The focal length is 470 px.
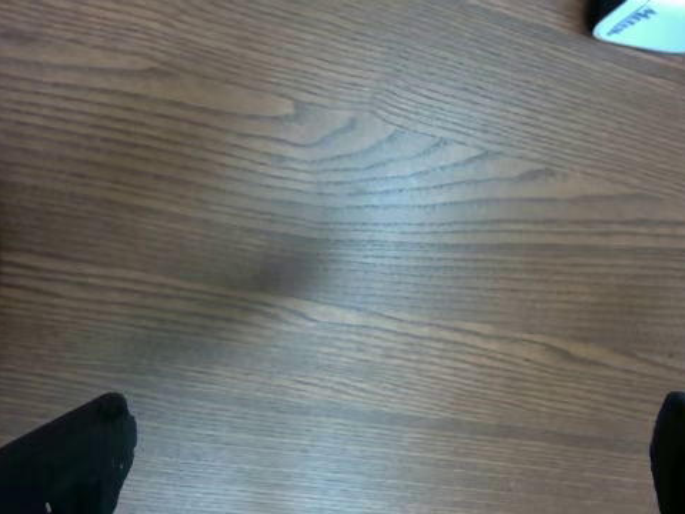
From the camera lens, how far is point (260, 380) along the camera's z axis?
1.013 ft

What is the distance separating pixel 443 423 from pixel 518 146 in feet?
0.668

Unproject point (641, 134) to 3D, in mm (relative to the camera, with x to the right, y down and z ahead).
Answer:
(218, -89, 325)

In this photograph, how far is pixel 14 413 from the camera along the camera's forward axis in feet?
0.950

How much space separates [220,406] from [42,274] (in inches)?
5.27

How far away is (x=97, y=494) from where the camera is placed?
83 mm

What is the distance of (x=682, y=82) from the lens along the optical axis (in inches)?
12.78

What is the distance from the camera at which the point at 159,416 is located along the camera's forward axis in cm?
30.3

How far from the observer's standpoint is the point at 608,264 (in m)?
0.335

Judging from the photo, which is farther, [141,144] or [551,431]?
[551,431]

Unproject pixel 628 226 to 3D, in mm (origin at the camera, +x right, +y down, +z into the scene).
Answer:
(213, -23, 334)

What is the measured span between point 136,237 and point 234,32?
137 mm

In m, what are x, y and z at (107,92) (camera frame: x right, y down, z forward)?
(-0.135, -0.095, 0.273)

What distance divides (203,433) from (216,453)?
0.055 feet

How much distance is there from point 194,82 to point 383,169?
125mm

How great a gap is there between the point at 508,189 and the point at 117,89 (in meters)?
0.254

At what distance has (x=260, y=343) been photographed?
306 millimetres

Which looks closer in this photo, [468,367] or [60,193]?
[60,193]

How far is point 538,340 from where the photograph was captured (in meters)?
0.335

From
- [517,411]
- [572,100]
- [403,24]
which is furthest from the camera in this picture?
[517,411]

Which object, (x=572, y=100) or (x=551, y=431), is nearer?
(x=572, y=100)

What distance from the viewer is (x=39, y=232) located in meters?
0.278

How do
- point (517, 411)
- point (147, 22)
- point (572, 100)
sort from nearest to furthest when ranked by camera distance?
point (147, 22), point (572, 100), point (517, 411)
